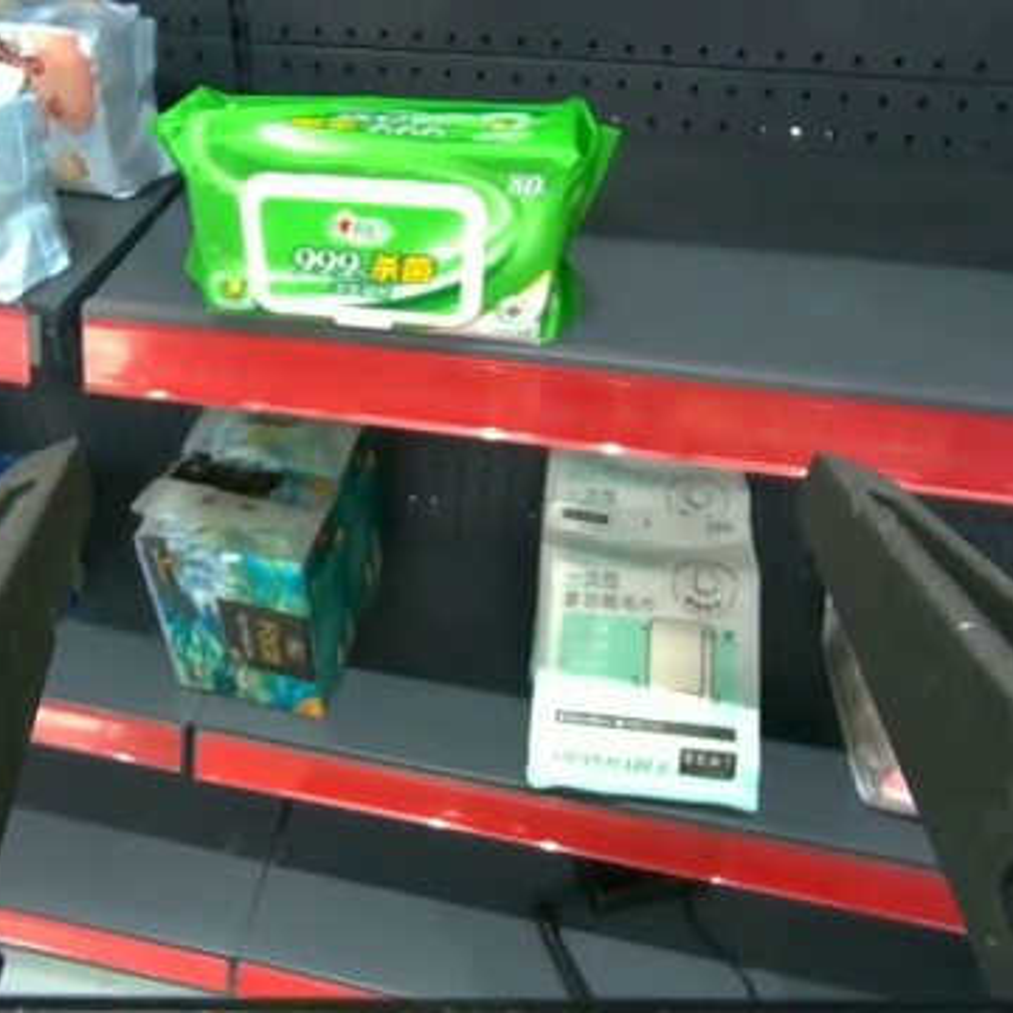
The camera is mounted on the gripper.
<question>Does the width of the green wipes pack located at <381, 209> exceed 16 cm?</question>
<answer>No.</answer>
